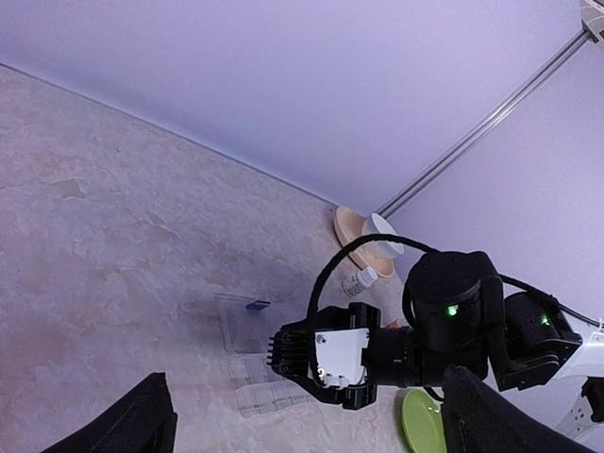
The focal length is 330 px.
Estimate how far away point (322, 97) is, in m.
0.61
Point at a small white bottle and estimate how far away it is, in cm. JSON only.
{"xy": [365, 277], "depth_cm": 57.9}
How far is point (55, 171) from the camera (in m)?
0.30
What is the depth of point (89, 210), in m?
0.31
